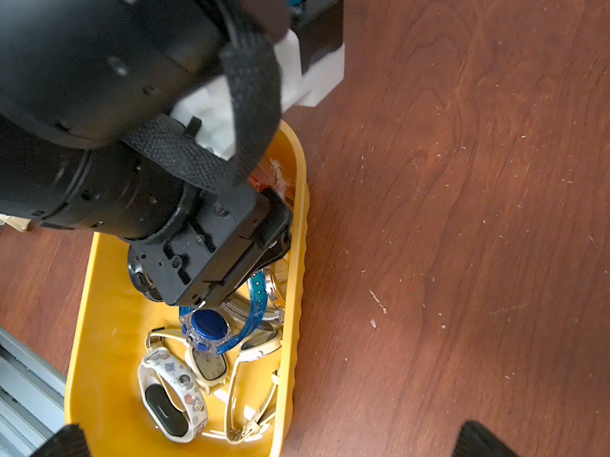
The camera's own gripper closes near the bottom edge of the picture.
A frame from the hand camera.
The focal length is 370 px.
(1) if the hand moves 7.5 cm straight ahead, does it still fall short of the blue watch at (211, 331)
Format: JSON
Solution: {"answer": true}
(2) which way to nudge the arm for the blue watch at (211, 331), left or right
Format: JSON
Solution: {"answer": "left"}
